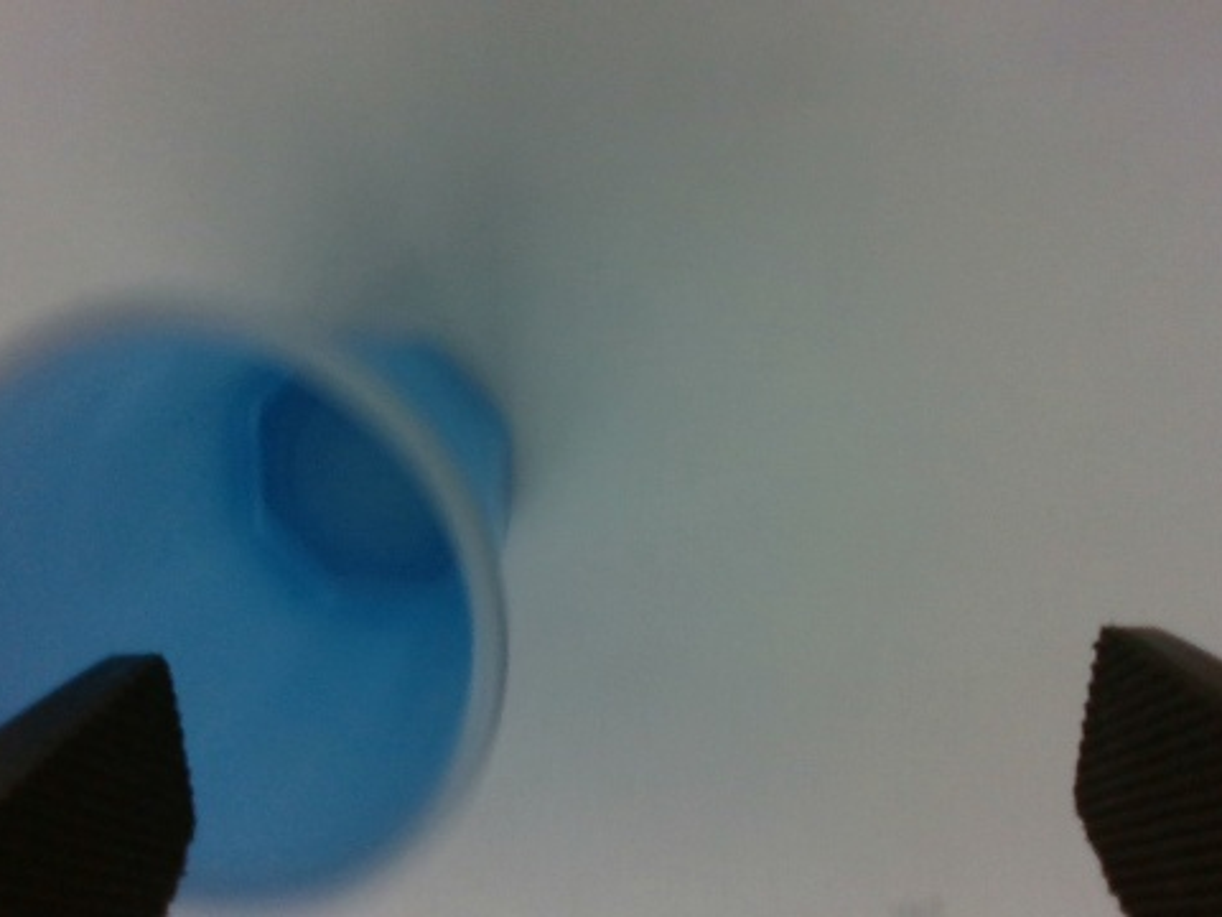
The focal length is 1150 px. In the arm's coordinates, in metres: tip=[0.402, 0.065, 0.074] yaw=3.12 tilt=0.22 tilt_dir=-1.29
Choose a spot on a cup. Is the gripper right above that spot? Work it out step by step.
Cup: at (212, 485)
Spot straight below the gripper: (657, 581)
Error right in the image: about -0.073 m
Error up in the image: about 0.018 m
Image right, in the arm's axes = (cos(yaw), sin(yaw)) = (cos(3.12), sin(3.12)) = (-1.000, 0.022)
Image up, in the arm's axes = (-sin(yaw), cos(yaw)) = (-0.022, -1.000)
Move = error right * image right + error up * image up = -0.073 * (-1.000, 0.022) + 0.018 * (-0.022, -1.000) = (0.073, -0.020) m
Target = tip + move = (0.402, 0.065) + (0.073, -0.020) = (0.475, 0.045) m
Length of the move = sqrt(0.073^2 + (-0.020)^2) = 0.076 m
Lined up (within 0.02 m)? 0.076 >= 0.02, so no
